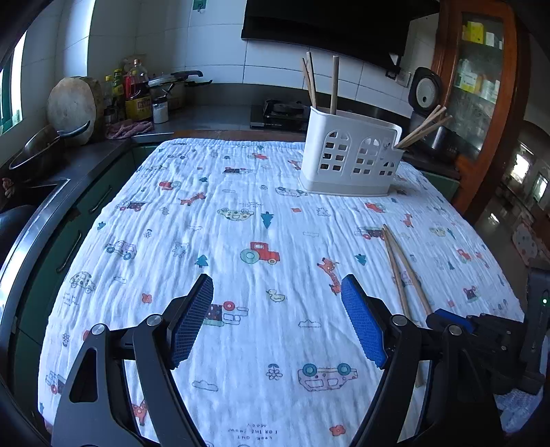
The spot at column 226, row 63 is more remote from the camera than the spot at column 234, row 161 by 433 millimetres.
The spot at column 265, row 214 is more remote from the camera than the spot at column 229, row 283 by 92 millimetres.
The spot at column 195, row 64 is more remote from the camera than the spot at column 334, row 178 by 481 millimetres.
The spot at column 437, row 225 lies at roughly 350 millimetres from the camera.
